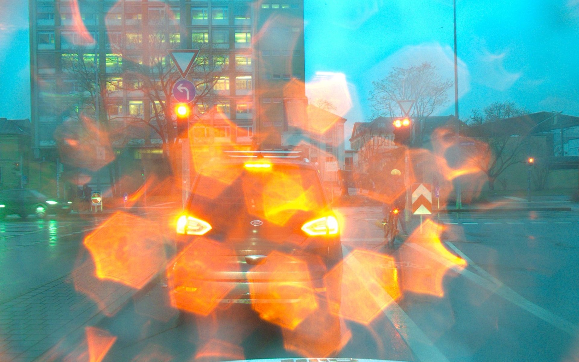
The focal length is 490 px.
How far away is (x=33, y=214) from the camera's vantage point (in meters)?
25.2

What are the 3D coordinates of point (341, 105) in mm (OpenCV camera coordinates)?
(1525, -2249, 15758)

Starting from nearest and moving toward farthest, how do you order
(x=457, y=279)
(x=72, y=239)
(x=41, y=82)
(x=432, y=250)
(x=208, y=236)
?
(x=208, y=236) < (x=432, y=250) < (x=457, y=279) < (x=72, y=239) < (x=41, y=82)

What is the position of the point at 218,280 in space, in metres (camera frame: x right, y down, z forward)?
(-0.71, 0.92, 4.60)

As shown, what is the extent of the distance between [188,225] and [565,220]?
14.6 m

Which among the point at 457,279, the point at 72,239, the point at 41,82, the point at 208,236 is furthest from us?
the point at 41,82

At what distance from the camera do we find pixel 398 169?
12.5 metres

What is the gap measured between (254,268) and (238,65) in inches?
351

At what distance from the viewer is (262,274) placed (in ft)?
15.2

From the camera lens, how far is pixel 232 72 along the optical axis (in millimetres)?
12730

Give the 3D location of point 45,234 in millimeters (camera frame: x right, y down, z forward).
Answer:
(-13845, 3019, 27115)

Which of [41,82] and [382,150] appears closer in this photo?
[382,150]

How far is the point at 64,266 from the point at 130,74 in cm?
1898

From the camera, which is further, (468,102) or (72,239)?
(72,239)

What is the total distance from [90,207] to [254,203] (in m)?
26.1

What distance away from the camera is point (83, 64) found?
11.7 metres

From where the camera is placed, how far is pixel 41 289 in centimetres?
624

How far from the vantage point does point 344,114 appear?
15.8m

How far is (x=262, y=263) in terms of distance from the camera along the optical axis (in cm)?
463

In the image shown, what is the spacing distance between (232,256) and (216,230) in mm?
282

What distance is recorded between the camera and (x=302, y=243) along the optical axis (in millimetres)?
4705

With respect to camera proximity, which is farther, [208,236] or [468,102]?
[468,102]

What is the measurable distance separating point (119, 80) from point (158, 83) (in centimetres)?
93
